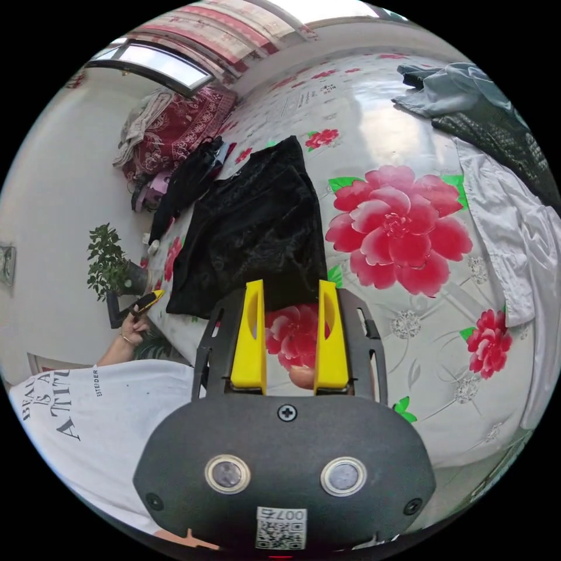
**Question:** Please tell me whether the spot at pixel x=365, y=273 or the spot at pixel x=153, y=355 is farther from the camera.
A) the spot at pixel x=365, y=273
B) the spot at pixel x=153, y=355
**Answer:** B

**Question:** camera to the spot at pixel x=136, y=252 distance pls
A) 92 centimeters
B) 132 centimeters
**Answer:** B

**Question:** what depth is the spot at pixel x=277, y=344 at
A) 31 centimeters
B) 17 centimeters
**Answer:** A

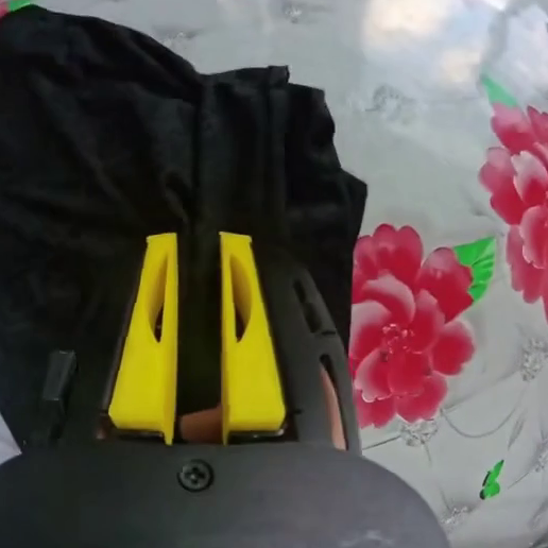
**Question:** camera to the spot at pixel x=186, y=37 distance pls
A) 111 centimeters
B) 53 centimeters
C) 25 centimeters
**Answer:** C

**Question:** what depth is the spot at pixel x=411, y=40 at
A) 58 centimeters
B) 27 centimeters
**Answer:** B

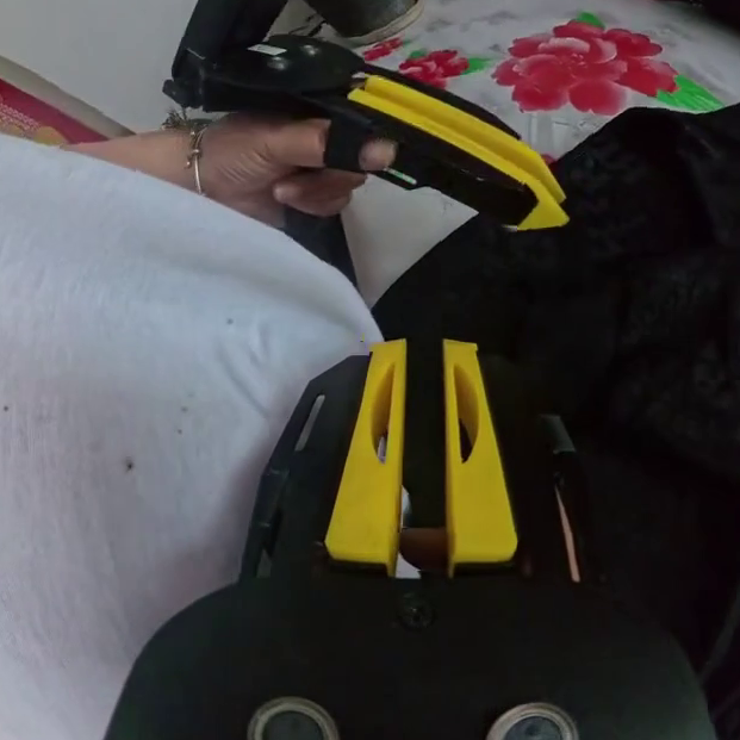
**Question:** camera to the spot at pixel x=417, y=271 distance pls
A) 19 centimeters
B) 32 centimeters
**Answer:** B

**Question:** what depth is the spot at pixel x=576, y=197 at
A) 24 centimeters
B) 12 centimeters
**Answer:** A

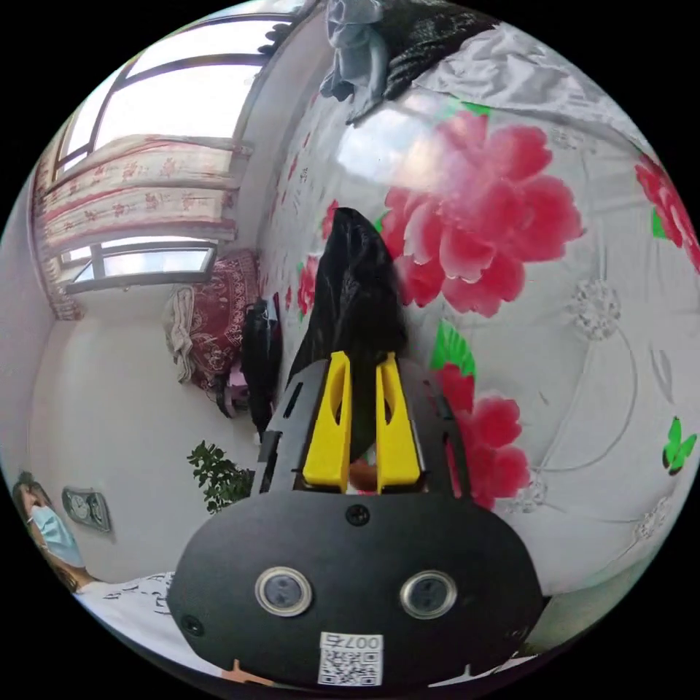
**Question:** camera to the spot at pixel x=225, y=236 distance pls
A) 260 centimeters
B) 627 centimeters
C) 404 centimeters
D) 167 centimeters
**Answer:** D

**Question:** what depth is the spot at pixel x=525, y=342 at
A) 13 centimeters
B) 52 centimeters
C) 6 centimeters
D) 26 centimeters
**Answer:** A

